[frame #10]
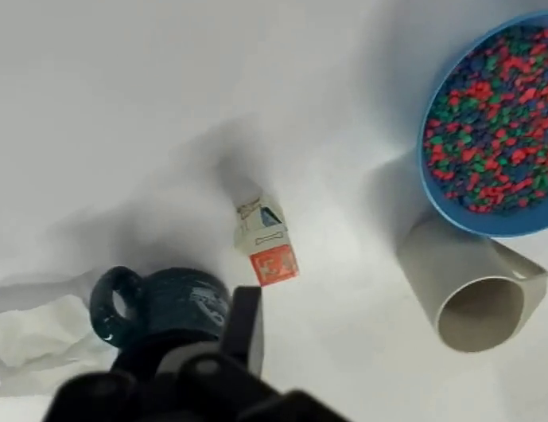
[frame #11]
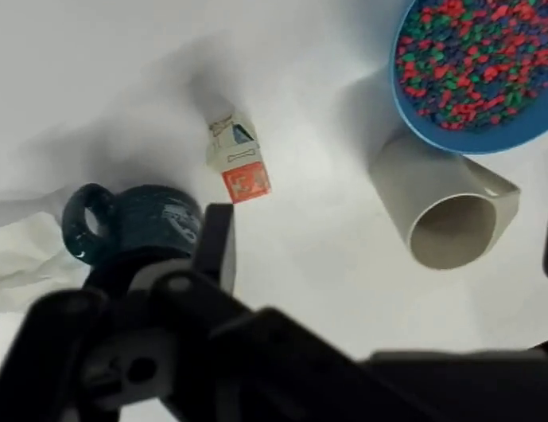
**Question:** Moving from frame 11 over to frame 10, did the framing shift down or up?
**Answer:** Up.

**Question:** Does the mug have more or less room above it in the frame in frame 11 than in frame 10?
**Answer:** Less.

